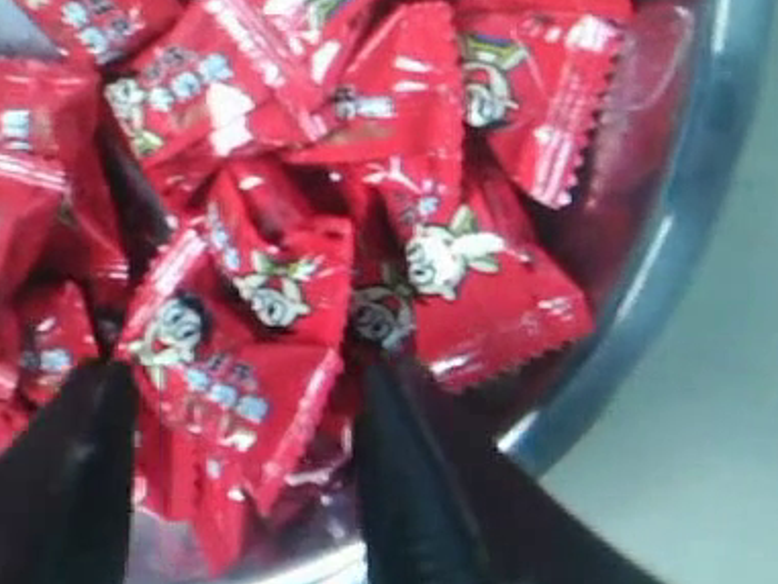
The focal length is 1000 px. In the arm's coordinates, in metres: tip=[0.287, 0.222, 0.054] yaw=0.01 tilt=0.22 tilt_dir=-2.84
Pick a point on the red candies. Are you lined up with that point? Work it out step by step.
Red candies: at (219, 17)
Going straight down, the gripper lands at: (305, 253)
Error right in the image ≈ -0.017 m
Error up in the image ≈ 0.034 m
Image right, in the arm's axes = (cos(yaw), sin(yaw)) = (cos(0.01), sin(0.01)) = (1.000, 0.010)
Image up, in the arm's axes = (-sin(yaw), cos(yaw)) = (-0.010, 1.000)
Move = error right × image right + error up × image up = -0.017 × (1.000, 0.010) + 0.034 × (-0.010, 1.000) = (-0.017, 0.034) m
Target = tip + move = (0.287, 0.222) + (-0.017, 0.034) = (0.270, 0.256) m
Distance to move = √((-0.017)² + 0.034²) = 0.038 m
Lined up (within 0.02 m)? 0.038 ≥ 0.02, so no
